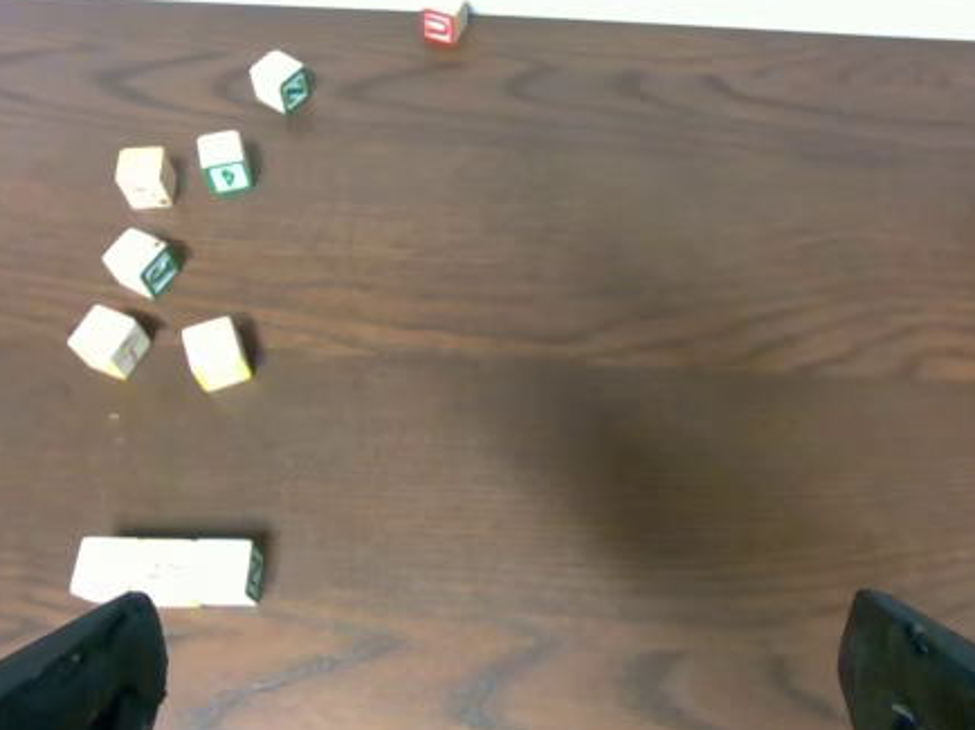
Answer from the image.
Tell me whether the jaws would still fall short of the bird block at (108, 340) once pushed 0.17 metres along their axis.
yes
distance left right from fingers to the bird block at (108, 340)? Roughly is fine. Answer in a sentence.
The lateral move that lines the hand up with the bird block at (108, 340) is 0.24 metres to the left.
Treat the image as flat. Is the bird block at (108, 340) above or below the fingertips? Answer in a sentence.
The bird block at (108, 340) appears above the fingertips in the image.
